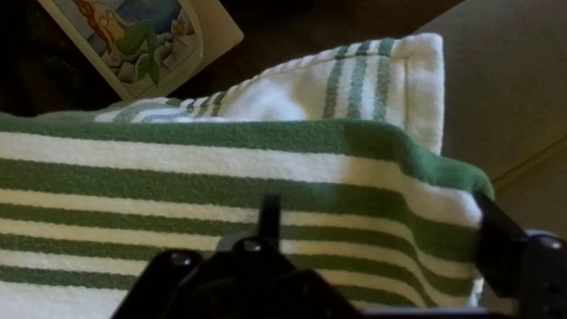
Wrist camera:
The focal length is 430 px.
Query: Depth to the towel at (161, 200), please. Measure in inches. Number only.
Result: 6.7
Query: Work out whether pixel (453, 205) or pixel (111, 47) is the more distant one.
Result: pixel (111, 47)
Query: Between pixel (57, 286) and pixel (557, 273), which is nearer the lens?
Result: pixel (557, 273)
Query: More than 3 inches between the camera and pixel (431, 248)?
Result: Yes.
